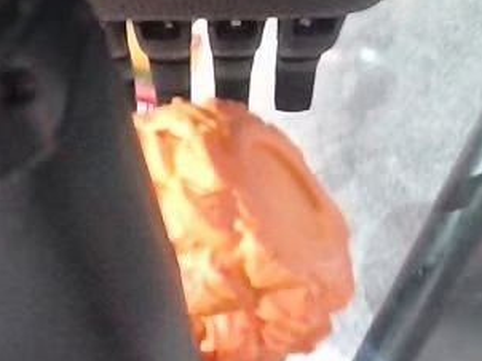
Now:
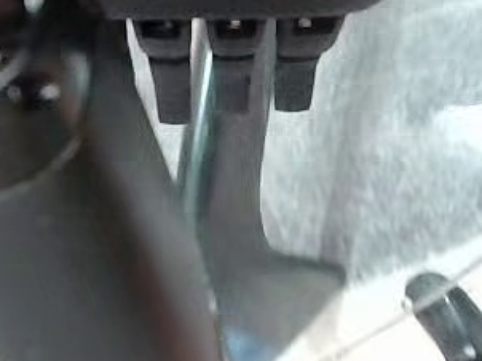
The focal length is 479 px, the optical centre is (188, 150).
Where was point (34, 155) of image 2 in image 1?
on the gripper
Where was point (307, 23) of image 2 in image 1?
on the gripper
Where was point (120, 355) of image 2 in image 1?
on the gripper
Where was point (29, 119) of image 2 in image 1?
on the gripper
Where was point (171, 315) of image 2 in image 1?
on the gripper
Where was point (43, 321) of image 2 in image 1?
on the gripper
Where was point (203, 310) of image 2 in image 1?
on the gripper
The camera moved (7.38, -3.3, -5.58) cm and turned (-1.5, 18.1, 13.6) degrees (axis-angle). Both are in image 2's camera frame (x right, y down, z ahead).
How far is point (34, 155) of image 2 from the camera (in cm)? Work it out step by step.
In image 1: it moves with the camera, so can't triangulate
Depth ≈ 4.9 cm
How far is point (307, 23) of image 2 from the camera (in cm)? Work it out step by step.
In image 1: it moves with the camera, so can't triangulate
Depth ≈ 11.4 cm
